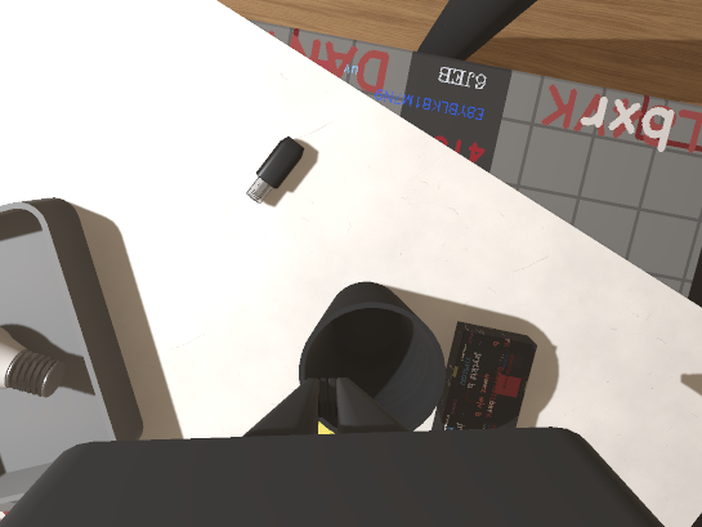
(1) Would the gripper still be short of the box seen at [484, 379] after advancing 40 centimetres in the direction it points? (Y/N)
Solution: N
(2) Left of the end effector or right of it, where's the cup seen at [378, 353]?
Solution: right
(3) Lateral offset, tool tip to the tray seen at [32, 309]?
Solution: left by 20.9 centimetres
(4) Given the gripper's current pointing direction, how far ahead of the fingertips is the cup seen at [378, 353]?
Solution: 20.8 centimetres
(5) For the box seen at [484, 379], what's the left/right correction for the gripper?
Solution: right by 10.6 centimetres
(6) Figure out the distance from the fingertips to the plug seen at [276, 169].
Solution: 21.3 centimetres
